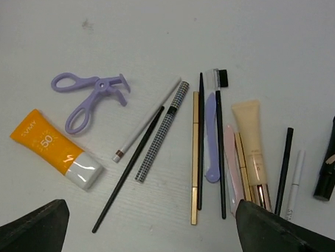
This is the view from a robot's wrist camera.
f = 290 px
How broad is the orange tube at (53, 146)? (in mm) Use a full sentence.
A grasp on the orange tube at (53, 146) requires a jaw opening of about 35mm.

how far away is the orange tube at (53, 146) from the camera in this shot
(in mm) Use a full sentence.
From the viewpoint of this photo, the orange tube at (53, 146) is 325mm away.

